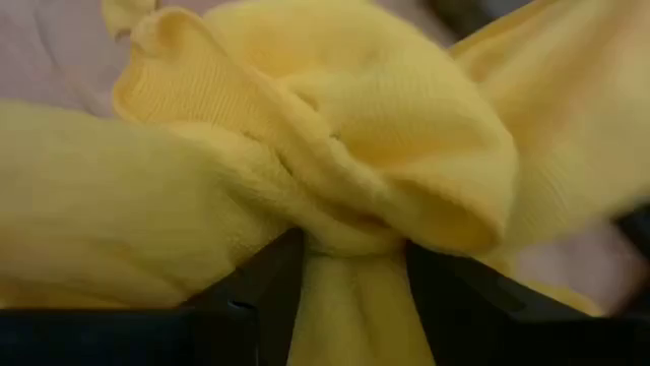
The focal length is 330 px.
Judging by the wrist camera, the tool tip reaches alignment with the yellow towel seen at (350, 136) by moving up.
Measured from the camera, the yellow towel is 4in away.
